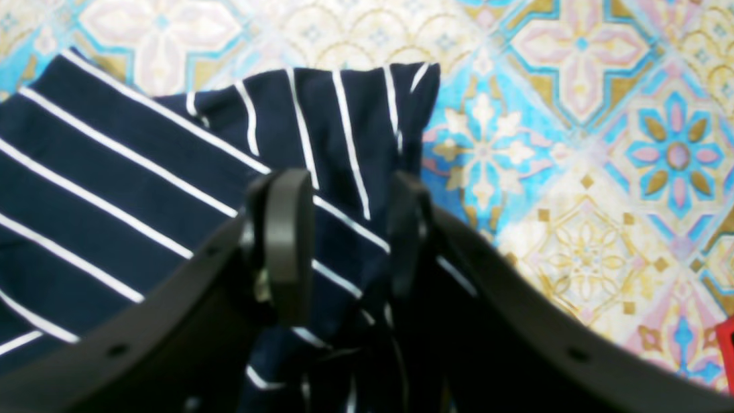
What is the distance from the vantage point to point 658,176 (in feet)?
0.769

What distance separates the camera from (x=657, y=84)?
0.785 ft

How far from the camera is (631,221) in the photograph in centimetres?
22.9

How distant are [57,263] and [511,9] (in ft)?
0.934

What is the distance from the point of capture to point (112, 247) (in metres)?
0.174

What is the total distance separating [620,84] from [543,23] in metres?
0.061

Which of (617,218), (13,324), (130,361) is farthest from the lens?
(617,218)

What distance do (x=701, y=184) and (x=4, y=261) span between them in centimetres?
39.2

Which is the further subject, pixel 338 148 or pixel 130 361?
pixel 338 148

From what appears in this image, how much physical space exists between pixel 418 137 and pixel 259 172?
0.088 m

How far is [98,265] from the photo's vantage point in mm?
172

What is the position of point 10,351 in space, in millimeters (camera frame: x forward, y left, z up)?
(164, 173, -70)

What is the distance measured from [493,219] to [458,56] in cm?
9.8

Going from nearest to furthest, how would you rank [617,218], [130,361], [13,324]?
[130,361] < [13,324] < [617,218]

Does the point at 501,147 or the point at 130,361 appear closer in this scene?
the point at 130,361

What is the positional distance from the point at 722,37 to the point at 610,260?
166 millimetres

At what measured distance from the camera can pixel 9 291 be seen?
16.4 cm

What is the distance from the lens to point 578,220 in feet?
0.735

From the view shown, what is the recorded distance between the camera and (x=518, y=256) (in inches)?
8.58

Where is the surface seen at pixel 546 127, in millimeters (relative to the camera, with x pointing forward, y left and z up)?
(226, -106, 47)

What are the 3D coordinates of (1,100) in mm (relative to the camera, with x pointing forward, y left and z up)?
(184, 195, 57)

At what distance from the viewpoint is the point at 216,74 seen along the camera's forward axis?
0.201m
